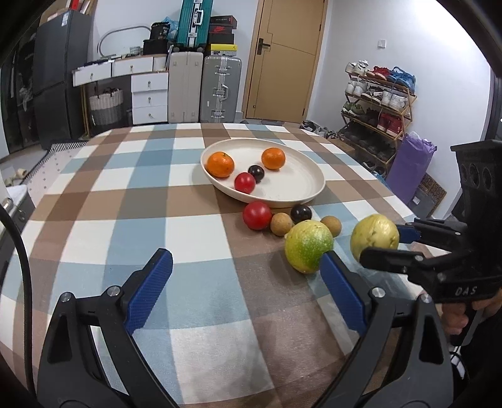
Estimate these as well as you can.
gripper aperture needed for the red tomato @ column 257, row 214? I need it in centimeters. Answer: The red tomato @ column 257, row 214: about 3.8 cm.
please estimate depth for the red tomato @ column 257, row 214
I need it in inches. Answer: Depth: 10.0 in.
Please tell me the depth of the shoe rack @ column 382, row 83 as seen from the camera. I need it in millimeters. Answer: 1330 mm.
